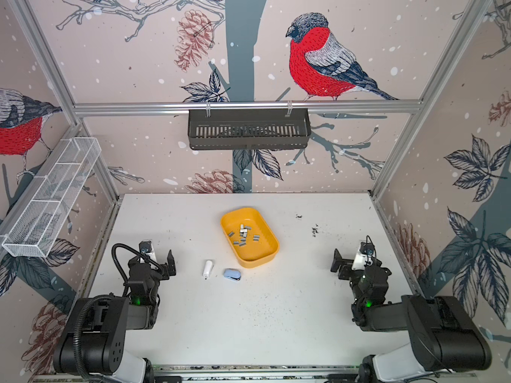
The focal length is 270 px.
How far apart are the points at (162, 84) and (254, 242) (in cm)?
64.6
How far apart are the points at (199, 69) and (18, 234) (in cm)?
69.9
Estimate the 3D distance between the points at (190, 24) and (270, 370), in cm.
103.1
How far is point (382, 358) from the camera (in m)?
0.643
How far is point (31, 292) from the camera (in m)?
0.784
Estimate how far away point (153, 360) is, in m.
0.809
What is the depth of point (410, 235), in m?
1.030
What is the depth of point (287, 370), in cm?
80.6
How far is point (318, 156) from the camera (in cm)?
114.2
